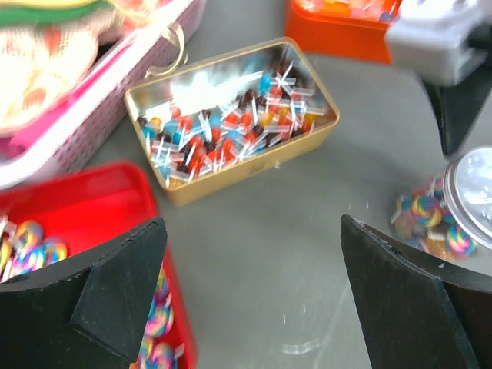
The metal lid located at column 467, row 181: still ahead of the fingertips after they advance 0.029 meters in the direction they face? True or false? true
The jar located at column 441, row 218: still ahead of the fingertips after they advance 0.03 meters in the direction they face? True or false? true
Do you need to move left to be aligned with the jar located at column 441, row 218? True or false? false
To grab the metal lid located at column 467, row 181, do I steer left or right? The answer is right.
